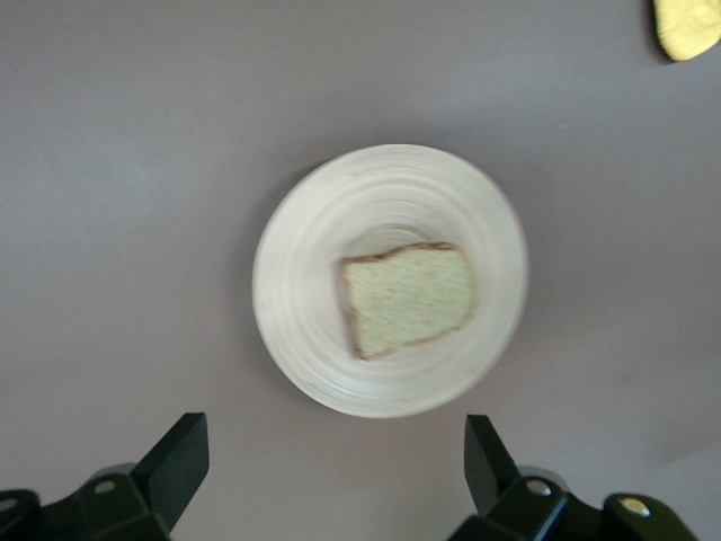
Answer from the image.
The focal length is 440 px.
the toast distance to camera = 48.7 cm
the plate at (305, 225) distance to camera = 44.8 cm
the toast offset from gripper (L/R) = 5.9 cm right
offset from gripper axis to the plate = 5.0 cm left, then 8.8 cm up
